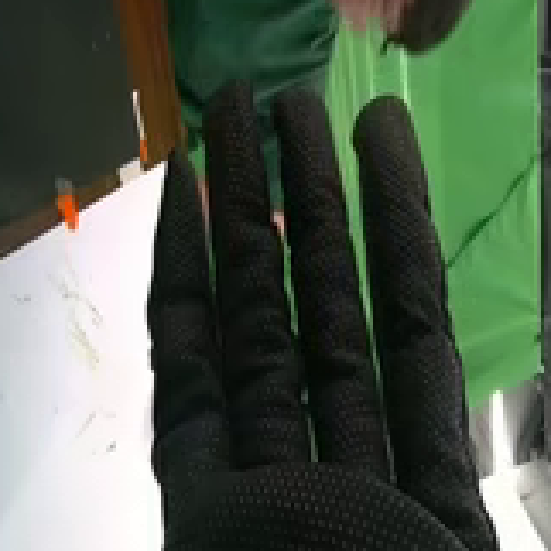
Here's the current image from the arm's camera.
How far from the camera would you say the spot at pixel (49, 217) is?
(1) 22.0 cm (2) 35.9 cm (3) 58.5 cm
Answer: 1
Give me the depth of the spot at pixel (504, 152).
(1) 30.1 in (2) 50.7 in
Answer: 2
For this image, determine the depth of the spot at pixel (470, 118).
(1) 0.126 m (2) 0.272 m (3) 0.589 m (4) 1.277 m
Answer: 4
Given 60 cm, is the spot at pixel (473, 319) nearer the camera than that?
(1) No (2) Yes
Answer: 1
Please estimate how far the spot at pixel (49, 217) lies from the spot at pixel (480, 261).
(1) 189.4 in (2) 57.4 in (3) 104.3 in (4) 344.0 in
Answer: 2
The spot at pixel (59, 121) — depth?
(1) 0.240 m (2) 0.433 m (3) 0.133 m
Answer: 1
